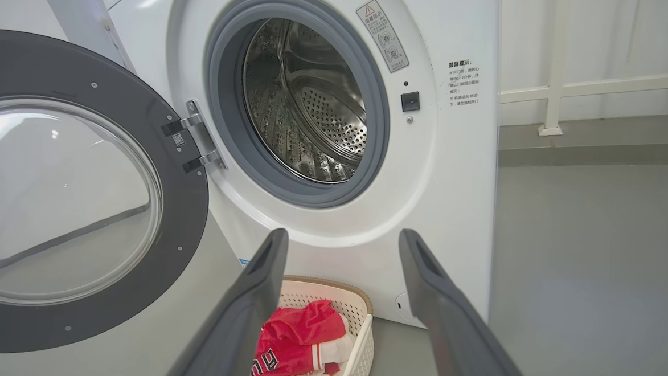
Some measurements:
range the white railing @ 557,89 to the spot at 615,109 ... 0.251 m.
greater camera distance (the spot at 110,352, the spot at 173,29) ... The spot at 110,352.
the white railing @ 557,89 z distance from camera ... 0.881 m.
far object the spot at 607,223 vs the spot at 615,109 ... The spot at 615,109.
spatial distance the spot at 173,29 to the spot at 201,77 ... 0.078 m.
